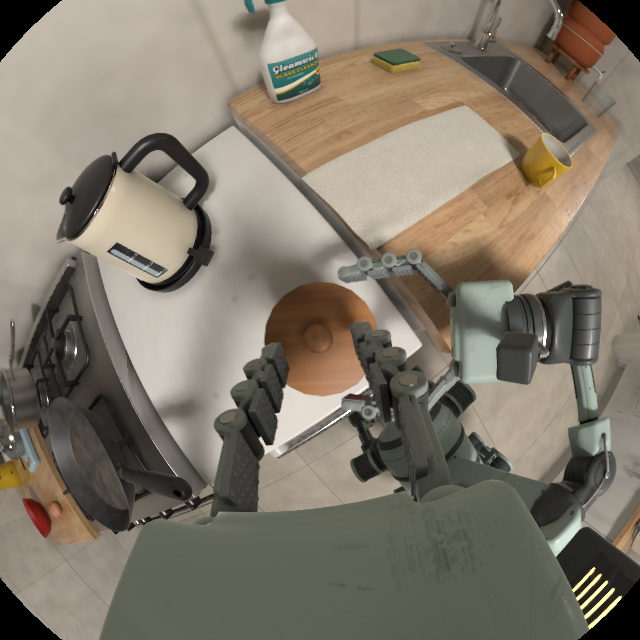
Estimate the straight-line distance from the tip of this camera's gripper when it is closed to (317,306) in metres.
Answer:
0.067

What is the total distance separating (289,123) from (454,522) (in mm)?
482

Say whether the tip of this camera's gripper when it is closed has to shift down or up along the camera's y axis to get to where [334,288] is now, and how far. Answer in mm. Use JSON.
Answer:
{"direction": "up", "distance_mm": 51}

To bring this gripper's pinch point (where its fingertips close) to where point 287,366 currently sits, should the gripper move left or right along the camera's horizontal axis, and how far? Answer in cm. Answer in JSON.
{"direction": "left", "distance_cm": 2.2}

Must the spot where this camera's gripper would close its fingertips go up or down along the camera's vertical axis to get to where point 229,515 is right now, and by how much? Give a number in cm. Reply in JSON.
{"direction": "down", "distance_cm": 1.9}

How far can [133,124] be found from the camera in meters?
0.260

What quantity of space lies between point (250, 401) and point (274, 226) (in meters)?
0.332

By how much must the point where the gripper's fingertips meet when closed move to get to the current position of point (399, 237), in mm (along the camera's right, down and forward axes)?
(104, -132, 151)

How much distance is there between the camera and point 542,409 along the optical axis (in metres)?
1.058

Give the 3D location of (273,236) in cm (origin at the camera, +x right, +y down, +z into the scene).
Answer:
(-7.4, -13.3, 37.5)

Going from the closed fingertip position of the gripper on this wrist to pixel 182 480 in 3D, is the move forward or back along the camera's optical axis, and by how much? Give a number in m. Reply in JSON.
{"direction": "forward", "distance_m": 0.052}

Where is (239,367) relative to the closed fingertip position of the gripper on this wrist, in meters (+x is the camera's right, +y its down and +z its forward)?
(-0.123, 0.048, 0.215)

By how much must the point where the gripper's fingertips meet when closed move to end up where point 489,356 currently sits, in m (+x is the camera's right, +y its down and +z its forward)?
(0.134, 0.004, 0.015)

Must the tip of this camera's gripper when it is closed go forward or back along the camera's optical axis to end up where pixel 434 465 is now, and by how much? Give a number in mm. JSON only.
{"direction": "back", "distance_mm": 92}

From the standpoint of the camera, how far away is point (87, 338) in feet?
1.168

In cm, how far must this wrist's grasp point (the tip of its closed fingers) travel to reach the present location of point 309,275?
23.6

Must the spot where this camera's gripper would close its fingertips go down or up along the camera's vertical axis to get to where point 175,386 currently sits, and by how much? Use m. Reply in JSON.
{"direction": "down", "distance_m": 0.091}

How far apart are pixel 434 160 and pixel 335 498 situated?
149.7 centimetres

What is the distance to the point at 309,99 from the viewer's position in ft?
1.086

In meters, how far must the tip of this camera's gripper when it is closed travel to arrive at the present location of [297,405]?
0.231
